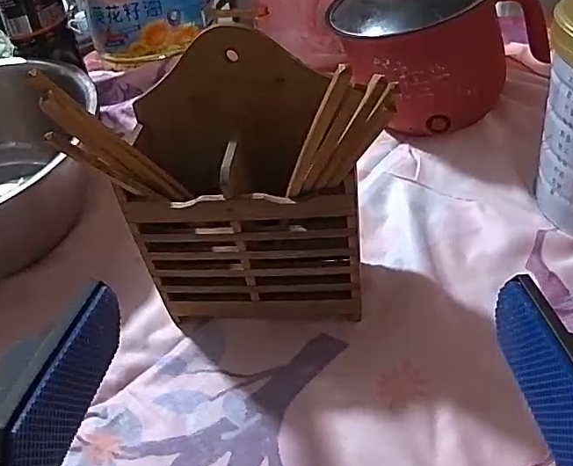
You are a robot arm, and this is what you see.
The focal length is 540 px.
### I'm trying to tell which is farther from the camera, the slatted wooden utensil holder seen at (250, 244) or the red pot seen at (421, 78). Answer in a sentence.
The red pot sits farther back.

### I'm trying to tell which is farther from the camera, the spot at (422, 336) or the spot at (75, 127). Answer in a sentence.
The spot at (422, 336) sits farther back.

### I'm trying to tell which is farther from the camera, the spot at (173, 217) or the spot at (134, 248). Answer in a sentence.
The spot at (134, 248) sits farther back.

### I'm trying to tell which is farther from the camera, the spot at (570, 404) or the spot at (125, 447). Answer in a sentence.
The spot at (125, 447) sits farther back.

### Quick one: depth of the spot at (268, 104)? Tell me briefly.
Roughly 0.329 meters from the viewpoint.

